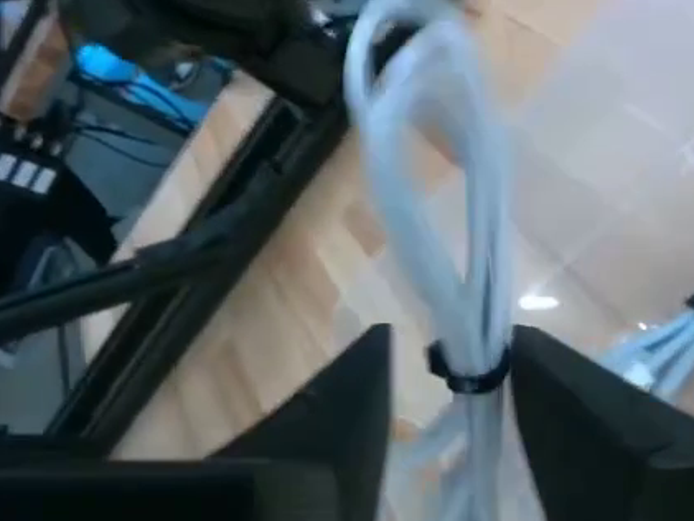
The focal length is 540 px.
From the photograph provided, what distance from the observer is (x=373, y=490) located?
0.078 m

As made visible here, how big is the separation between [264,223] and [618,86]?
0.763ft

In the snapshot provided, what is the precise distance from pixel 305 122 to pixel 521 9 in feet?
0.479

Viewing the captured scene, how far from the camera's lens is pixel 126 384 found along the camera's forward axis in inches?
16.74

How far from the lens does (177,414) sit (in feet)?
1.294

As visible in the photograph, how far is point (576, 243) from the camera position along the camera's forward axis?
224mm

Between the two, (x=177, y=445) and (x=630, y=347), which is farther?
(x=177, y=445)

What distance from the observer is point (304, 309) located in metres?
0.331

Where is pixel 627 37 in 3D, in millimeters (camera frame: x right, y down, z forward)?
(128, -102, 231)

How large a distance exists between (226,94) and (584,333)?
1.229ft

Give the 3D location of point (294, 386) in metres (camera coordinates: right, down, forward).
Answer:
(-0.030, 0.073, 0.317)

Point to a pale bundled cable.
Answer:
(445, 264)

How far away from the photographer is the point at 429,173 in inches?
11.38

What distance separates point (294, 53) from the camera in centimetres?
31.4

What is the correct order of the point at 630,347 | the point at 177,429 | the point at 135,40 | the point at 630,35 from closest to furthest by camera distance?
the point at 630,347 → the point at 630,35 → the point at 135,40 → the point at 177,429

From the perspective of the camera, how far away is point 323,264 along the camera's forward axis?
12.92 inches

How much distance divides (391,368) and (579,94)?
203 mm
